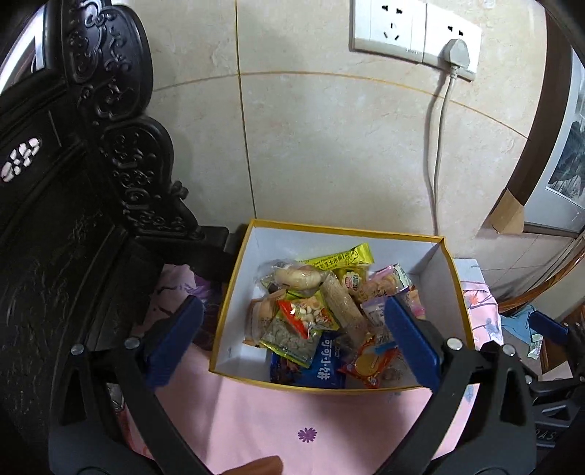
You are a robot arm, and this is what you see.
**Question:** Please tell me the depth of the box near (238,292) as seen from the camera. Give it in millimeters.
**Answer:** 294 millimeters

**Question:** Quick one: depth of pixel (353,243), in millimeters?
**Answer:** 348 millimeters

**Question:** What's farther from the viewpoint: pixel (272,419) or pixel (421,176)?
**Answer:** pixel (421,176)

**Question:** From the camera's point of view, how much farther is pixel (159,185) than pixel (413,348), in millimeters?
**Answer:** 168 millimeters

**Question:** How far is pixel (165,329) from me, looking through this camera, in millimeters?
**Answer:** 75 millimeters

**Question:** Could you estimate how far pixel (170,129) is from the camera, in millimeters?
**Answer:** 268 millimeters

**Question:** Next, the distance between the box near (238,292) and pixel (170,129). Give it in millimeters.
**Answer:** 255 millimeters

